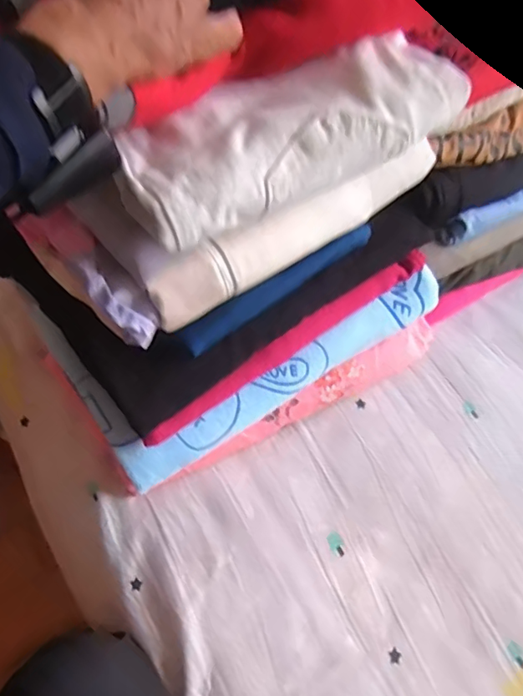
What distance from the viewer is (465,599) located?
476mm

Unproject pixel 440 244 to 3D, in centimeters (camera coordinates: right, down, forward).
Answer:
(18.2, -10.6, 54.8)

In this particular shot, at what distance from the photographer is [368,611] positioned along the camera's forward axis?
18.24 inches

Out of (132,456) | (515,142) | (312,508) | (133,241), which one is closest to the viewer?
(133,241)

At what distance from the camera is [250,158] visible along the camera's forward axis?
0.343m

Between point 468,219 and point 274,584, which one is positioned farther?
point 468,219

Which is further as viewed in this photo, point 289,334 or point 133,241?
point 289,334

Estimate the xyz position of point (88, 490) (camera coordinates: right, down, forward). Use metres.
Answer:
(-0.160, 0.132, 0.499)

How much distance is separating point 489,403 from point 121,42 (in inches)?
18.42

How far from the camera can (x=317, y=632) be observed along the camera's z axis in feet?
1.474

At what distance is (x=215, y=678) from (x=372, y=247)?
37.7 centimetres

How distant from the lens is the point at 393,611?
466 mm

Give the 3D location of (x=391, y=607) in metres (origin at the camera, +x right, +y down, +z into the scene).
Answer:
(0.112, 0.224, 0.467)

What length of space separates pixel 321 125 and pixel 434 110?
0.088 meters

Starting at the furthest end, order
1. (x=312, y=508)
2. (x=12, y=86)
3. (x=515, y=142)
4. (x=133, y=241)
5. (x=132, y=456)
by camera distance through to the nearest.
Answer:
(x=515, y=142) → (x=312, y=508) → (x=132, y=456) → (x=133, y=241) → (x=12, y=86)

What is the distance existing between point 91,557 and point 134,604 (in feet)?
0.221

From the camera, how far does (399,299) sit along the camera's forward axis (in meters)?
0.531

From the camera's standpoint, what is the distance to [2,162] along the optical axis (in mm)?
272

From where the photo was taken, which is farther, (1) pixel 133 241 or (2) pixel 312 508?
(2) pixel 312 508

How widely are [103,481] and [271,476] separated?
0.155m

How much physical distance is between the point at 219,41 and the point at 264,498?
1.224ft

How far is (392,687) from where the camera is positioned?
43.8 centimetres

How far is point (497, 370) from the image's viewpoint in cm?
57.7
